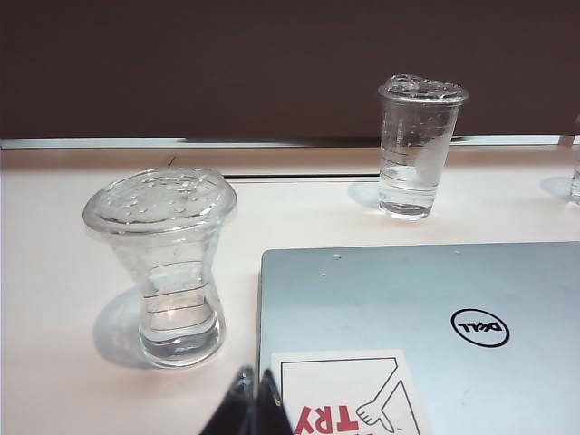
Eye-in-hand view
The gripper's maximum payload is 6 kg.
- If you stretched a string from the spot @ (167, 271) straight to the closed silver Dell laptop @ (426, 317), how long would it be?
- Roughly 0.194 metres in a straight line.
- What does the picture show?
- A closed silver Dell laptop with a sticker lies on a pale table near some clear cups, with dark gripper tips at the bottom edge.
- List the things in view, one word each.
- Laptop, cups, sticker, table, gripper
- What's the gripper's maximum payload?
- The gripper's maximum payload is 6 kg.
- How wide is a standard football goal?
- About 7.3 metres
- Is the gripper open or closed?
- Closed, or nearly so
